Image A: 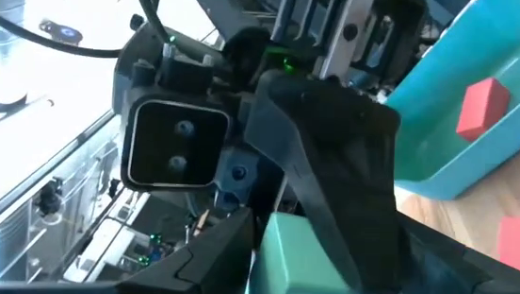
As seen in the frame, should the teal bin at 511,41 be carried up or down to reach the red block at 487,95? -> Down
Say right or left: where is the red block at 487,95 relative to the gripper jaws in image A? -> Right
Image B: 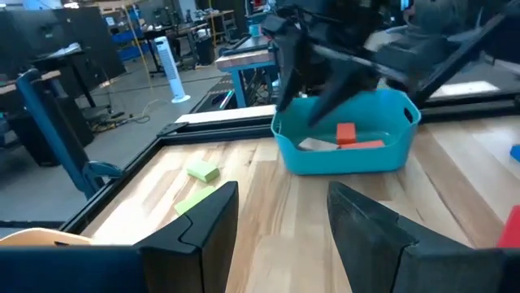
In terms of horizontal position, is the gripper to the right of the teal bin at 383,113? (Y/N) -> N
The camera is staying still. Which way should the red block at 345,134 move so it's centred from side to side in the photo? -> Left
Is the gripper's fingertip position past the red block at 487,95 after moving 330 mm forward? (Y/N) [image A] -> Y
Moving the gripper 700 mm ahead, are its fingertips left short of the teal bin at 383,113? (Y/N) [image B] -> N
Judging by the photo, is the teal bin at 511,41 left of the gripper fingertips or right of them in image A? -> Right
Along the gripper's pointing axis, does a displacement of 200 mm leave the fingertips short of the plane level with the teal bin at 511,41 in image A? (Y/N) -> Y
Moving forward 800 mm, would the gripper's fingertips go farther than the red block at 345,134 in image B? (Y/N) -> Y
